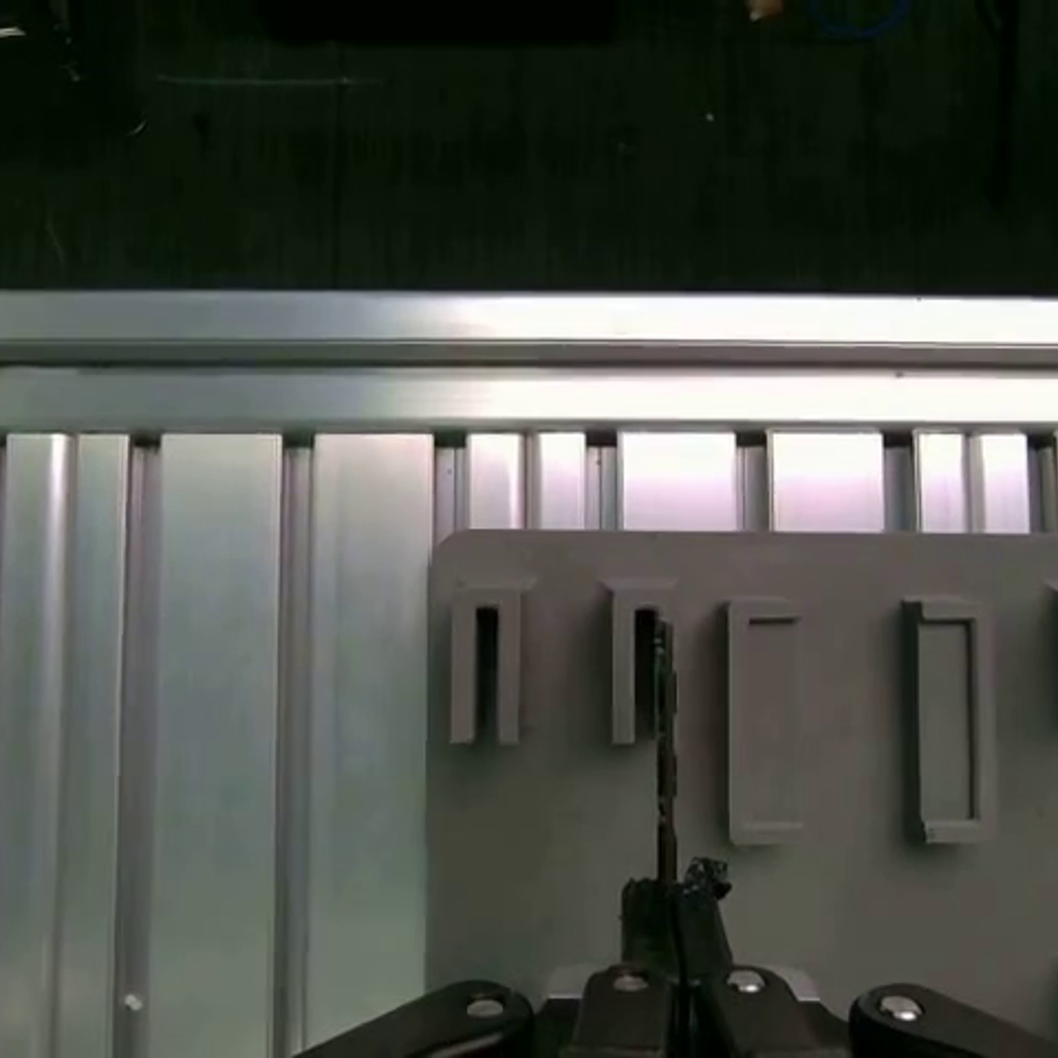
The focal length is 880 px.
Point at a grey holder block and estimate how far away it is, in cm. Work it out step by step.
Pixel: (948, 655)
Endpoints: (948, 600), (951, 842)
Apparent span = √((951 − 948)² + (842 − 600)²) = 242 px
Real span ≈ 5.8 cm
Depth = focal length × real span ÷ apparent span = 880 × 5.8 ÷ 242 = 21.1 cm
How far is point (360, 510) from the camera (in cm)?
22.4
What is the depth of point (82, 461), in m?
0.22
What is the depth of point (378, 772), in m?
0.22
